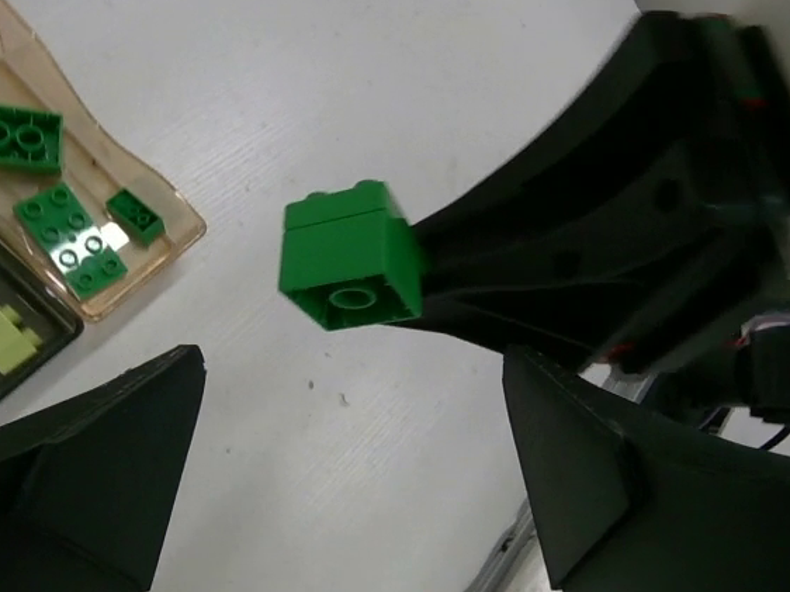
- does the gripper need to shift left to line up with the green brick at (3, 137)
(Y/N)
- Y.
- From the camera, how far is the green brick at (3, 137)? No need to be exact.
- 30 cm.
